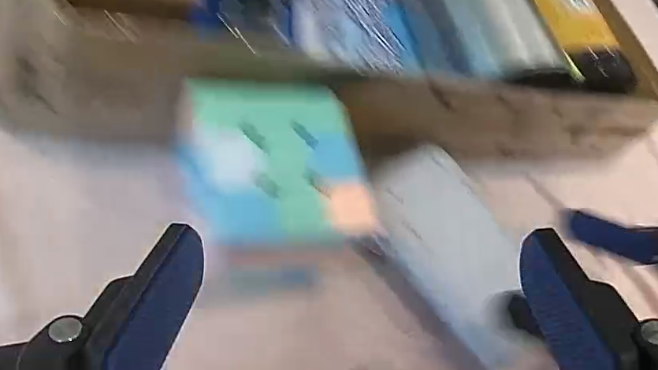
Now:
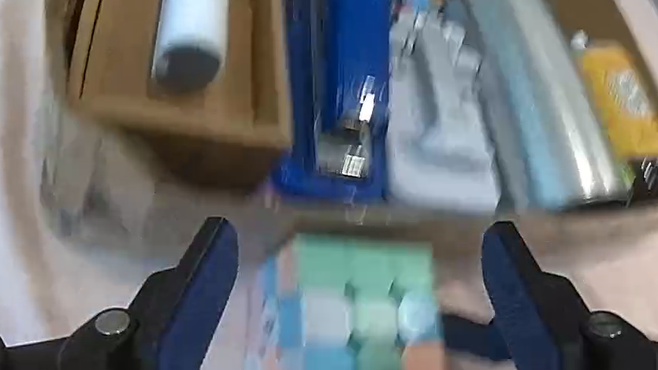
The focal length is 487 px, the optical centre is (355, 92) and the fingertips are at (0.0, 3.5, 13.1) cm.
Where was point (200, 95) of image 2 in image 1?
out of view
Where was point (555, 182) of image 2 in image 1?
[488, 57]
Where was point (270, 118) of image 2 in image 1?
out of view
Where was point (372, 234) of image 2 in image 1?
[282, 79]
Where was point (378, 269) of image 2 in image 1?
[292, 112]
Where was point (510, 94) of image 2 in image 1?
out of view
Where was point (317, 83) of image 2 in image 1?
out of view
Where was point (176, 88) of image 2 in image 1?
out of view
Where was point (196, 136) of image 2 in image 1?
out of view
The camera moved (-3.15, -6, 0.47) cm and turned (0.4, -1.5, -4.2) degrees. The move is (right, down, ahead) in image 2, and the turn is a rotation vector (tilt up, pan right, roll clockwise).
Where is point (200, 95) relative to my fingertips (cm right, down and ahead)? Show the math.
Same point in image 1: out of view, so can't triangulate
Depth ≈ 19.2 cm
Right of the camera ≈ -6.3 cm
Down from the camera ≈ 0.1 cm
From the fingertips = (right, down, depth) - fingertips = (-6.3, 0.1, 19.2) - (0.0, 3.5, 13.1) = (-6.3, -3.4, 6.1) cm
Between the fingers? no
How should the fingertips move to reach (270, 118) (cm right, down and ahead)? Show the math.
Same point in image 1: out of view, so can't triangulate
Depth ≈ 19.3 cm
Right of the camera = (x - centre x) × depth / focal length = (270 - 355) × 19.3 / 487 = -3.4 cm
Down from the camera = (y - centre y) × depth / focal length = (118 - 92) × 19.3 / 487 = 1.0 cm
From the fingertips = (right, down, depth) - fingertips = (-3.4, 1.0, 19.3) - (0.0, 3.5, 13.1) = (-3.4, -2.5, 6.2) cm
Between the fingers? no
